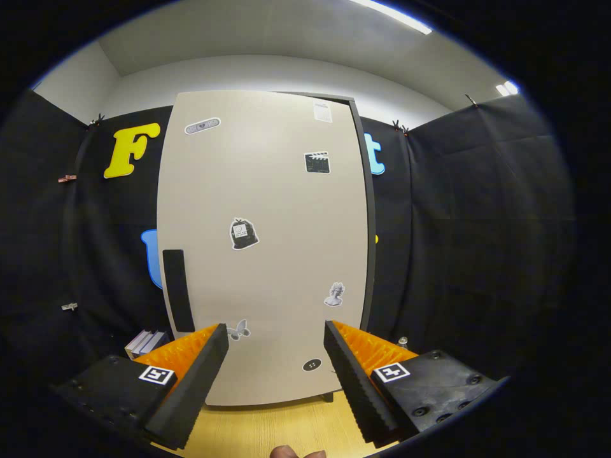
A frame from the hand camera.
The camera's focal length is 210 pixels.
The distance between the lens and the spot at pixel 381,163 is 958 millimetres.
Given the tall beige shoe cabinet at 265,254 and the spot at pixel 394,360, the farther one from the lens is the tall beige shoe cabinet at 265,254.
The spot at pixel 296,244 and the tall beige shoe cabinet at 265,254 sit about 51 millimetres from each other.
From the look of it, the spot at pixel 384,278 is 982 millimetres from the camera.
